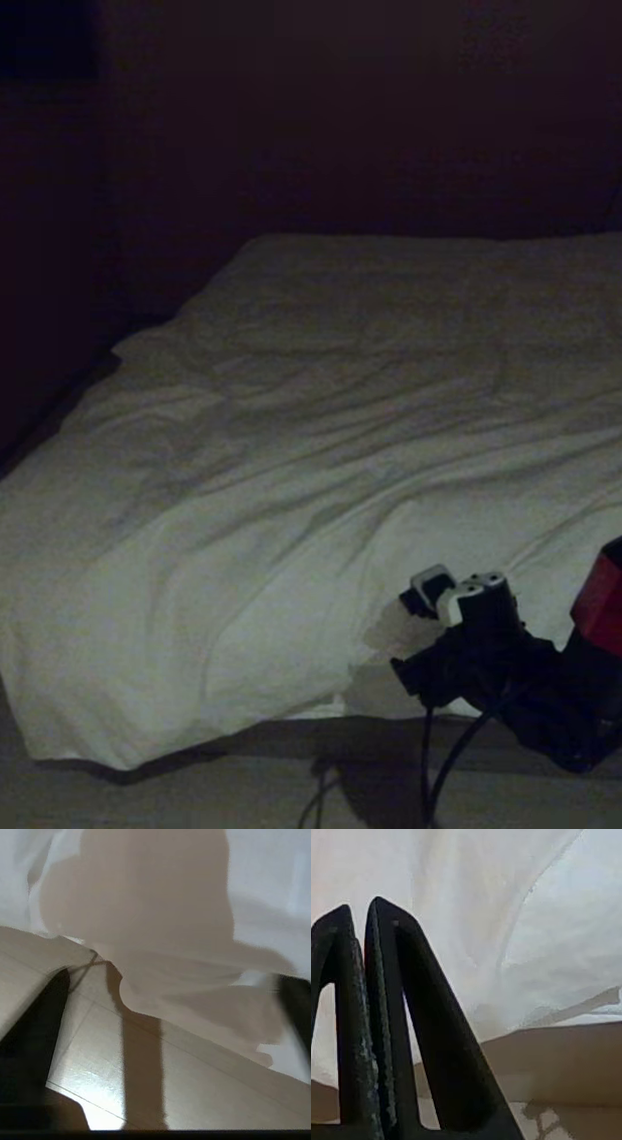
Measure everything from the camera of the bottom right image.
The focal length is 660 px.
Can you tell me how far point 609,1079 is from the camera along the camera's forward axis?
1053 mm

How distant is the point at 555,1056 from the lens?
1.000 metres

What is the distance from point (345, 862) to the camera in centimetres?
61.1

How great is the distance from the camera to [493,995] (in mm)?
664

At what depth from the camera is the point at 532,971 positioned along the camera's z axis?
661 mm

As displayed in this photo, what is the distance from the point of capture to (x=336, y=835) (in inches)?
23.84

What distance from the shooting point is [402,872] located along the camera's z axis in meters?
0.619

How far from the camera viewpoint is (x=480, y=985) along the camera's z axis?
2.145ft
